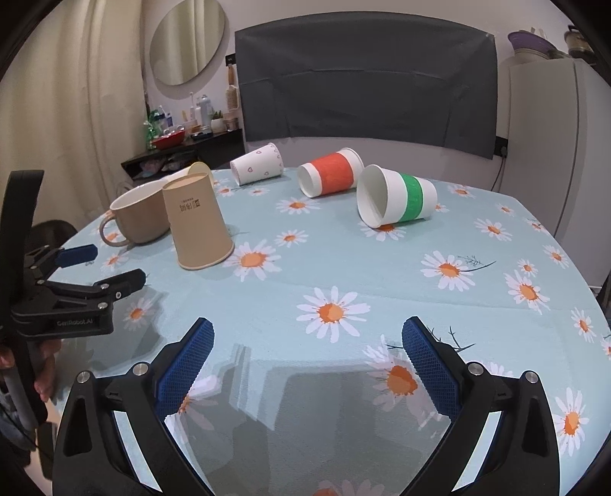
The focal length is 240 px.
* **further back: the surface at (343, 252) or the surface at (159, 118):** surface at (159, 118)
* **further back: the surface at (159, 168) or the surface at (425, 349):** surface at (159, 168)
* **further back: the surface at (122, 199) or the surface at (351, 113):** surface at (351, 113)
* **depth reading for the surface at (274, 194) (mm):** 386
